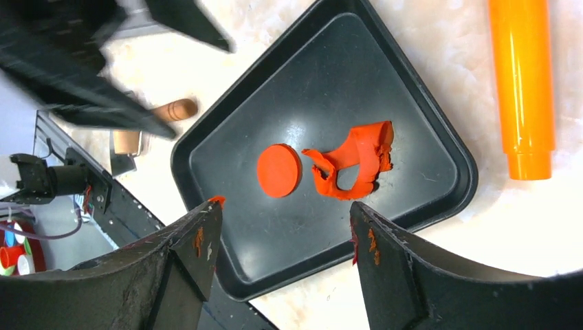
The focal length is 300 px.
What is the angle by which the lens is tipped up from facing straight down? 33°.
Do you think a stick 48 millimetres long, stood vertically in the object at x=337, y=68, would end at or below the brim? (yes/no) No.
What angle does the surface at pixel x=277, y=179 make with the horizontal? 2°.
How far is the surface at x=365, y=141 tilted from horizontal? 10°.
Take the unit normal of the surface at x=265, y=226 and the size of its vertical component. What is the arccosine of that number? 0°.
